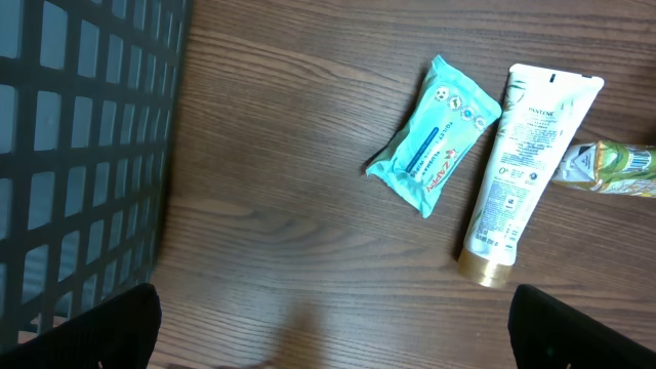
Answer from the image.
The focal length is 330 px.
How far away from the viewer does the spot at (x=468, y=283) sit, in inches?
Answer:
About 14.2 in from the camera.
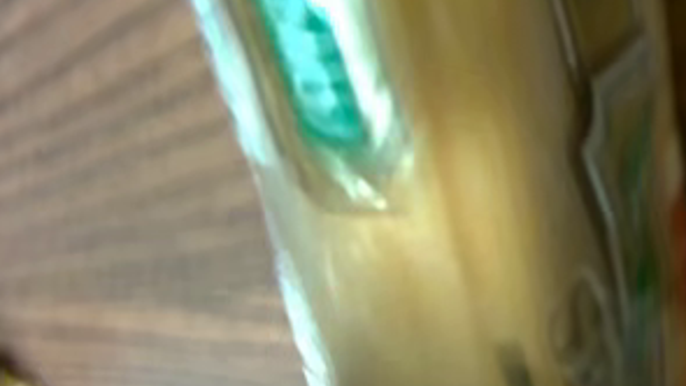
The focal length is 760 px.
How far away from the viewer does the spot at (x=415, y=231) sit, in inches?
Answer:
About 3.1 in from the camera.
